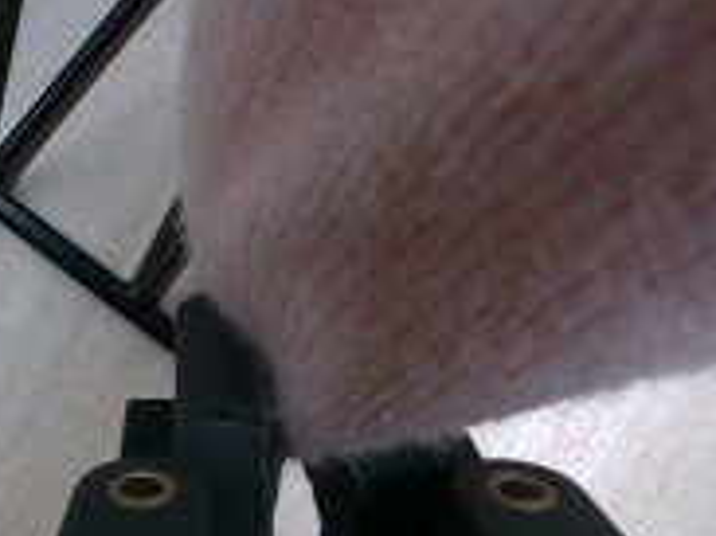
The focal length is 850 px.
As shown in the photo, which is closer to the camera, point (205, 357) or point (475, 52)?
point (475, 52)

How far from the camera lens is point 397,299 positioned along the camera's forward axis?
0.230ft

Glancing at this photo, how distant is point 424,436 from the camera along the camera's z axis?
0.077 meters

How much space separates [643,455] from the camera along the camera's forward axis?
154mm

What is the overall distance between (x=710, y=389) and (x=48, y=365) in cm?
11.3

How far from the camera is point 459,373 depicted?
70 mm

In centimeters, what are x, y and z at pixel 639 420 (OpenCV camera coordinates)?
(4.7, 2.6, 15.4)

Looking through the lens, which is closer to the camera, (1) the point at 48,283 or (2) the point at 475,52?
(2) the point at 475,52

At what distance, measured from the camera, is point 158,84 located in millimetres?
143

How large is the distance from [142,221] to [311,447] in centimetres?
6.8

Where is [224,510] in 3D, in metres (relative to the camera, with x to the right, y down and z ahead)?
(-0.013, 0.023, 0.078)

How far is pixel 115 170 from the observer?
139mm

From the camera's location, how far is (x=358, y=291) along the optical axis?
72mm

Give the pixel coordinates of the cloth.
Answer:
[627,127]

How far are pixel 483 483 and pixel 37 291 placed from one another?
8.6 cm

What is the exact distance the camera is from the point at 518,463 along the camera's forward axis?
8.2 centimetres

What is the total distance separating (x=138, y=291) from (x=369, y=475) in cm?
6.8
